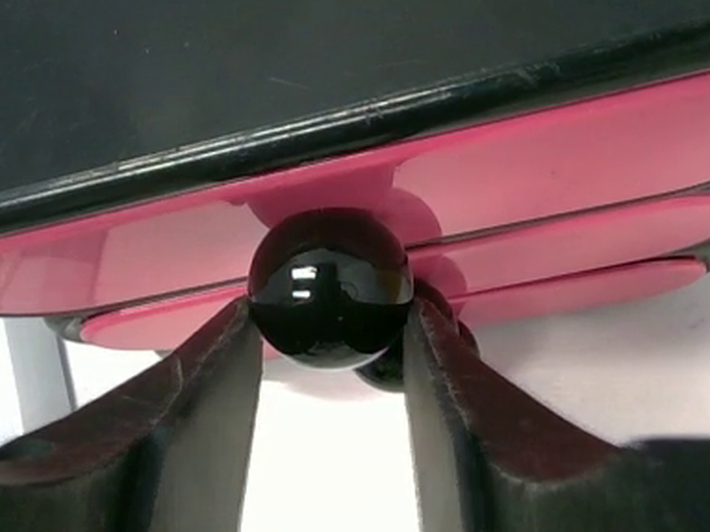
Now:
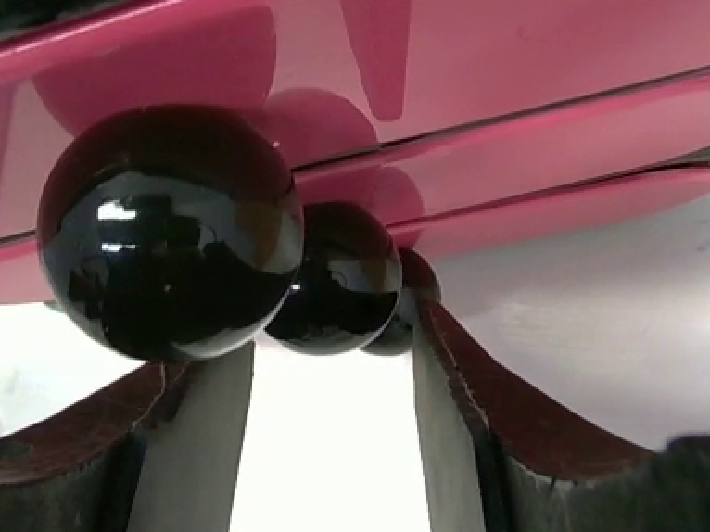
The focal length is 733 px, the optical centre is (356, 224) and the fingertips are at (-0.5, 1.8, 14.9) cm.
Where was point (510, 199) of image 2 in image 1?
[542, 278]
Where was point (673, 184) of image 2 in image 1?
[665, 272]
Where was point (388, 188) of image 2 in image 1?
[446, 270]
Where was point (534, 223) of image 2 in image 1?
[559, 299]
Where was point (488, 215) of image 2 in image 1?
[525, 291]
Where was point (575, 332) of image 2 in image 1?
[588, 393]
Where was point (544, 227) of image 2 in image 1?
[566, 302]
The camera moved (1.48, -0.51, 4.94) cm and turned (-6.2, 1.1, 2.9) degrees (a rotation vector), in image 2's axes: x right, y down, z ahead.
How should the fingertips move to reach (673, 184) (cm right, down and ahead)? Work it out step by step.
In image 1: (665, 272)
Lens distortion: small
Without the rotation = (665, 272) rotated by (6.2, -1.1, -2.9) degrees = (649, 177)
Parallax in x = 649 - 673 = -24 px
Pixels from centre = 649 - 356 = 293 px
Depth = (focal length * move right - pixels from centre * move ahead) / parallax = (733 * 1.48 - 293 * 4.94) / (-24) = (1084.84 - 1447.42) / (-24) = -362.58 / (-24) = 15.1 cm
Right of the camera = (x - centre x) * depth / focal length = (673 - 356) * 15.1 / 733 = 6.5 cm
Down from the camera = (y - centre y) * depth / focal length = (184 - 224) * 15.1 / 733 = -0.8 cm
Offset = (right, down, depth) - fingertips = (6.5, -0.8, 15.1) - (-0.5, 1.8, 14.9) = (7.0, -2.6, 0.2) cm
Between the fingers? no
